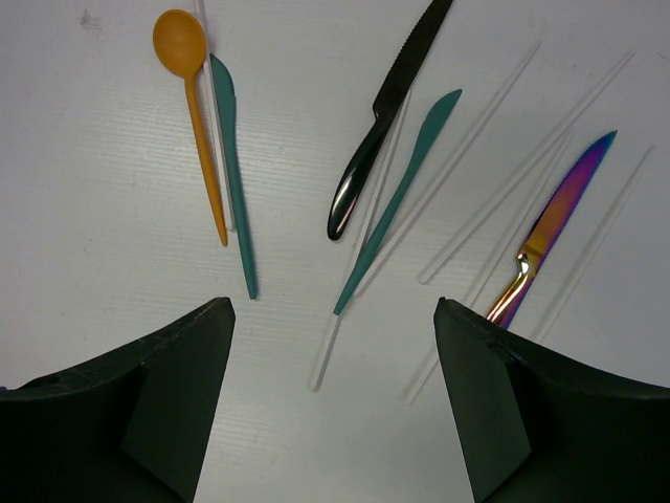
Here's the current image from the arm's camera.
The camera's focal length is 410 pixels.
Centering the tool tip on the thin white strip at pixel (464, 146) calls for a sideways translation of 95 mm to the right.
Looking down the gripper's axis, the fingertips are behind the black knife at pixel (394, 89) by 205 mm.
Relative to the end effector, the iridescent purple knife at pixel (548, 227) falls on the right.
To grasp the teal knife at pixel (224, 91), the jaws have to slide left.
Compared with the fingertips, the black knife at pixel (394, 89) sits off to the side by 45 mm to the right.
